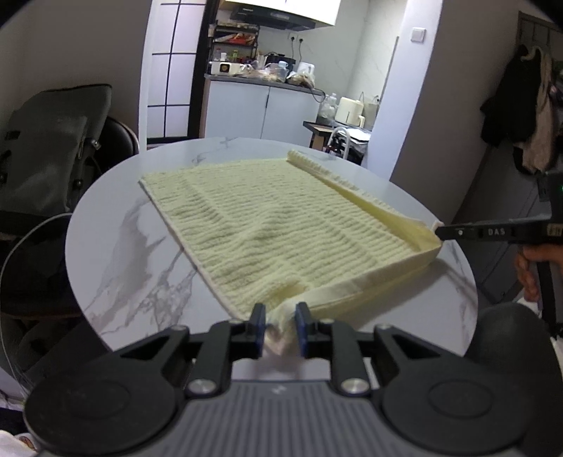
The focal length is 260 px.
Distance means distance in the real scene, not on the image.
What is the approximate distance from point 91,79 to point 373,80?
2.51 meters

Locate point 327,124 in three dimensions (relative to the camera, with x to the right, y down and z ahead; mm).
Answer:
(459, -1171, 2231)

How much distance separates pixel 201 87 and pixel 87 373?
2.62 meters

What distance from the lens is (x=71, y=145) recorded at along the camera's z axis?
0.46 metres

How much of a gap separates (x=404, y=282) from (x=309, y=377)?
155 mm

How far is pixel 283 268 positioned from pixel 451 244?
30.3 centimetres

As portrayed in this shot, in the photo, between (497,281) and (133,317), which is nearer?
(133,317)

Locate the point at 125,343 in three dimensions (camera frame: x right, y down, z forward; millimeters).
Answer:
(-103, 64, 144)

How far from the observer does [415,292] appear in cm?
24.4

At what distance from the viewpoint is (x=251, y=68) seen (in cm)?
174.7

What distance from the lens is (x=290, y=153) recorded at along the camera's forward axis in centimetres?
46.5

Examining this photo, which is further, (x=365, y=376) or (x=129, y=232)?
(x=129, y=232)

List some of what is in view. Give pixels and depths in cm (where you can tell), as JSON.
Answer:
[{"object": "grey backpack", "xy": [52, 147]}, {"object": "round white marble table", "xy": [133, 253], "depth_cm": 21.1}, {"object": "pale yellow ribbed towel", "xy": [267, 225], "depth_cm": 27.4}]

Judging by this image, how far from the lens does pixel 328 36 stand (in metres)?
2.00

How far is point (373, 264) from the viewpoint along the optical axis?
26.3 cm

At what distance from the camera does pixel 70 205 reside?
0.48 meters

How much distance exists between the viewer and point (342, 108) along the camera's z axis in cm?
208.3

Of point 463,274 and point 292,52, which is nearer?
point 463,274
